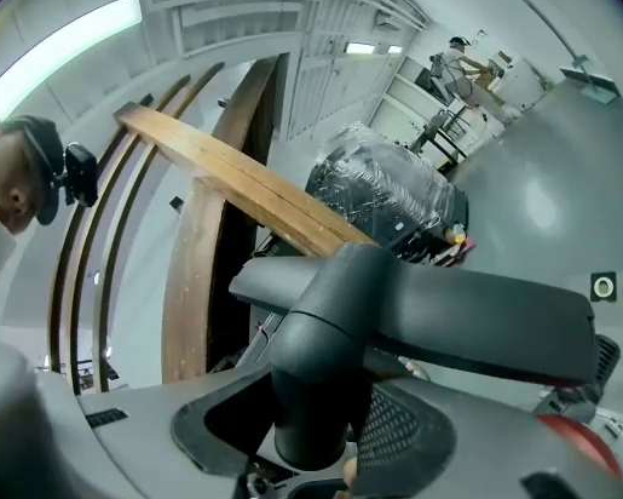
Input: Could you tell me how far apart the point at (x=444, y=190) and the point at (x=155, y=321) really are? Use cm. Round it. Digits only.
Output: 292
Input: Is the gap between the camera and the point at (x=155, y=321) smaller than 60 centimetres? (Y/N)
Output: N
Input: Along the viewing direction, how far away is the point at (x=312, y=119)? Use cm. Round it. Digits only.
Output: 345
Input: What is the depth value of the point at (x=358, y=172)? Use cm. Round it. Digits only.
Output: 99
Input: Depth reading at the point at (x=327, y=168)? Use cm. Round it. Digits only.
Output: 100
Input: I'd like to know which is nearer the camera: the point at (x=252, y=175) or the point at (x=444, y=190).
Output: point at (x=252, y=175)
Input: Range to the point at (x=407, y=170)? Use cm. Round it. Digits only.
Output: 102
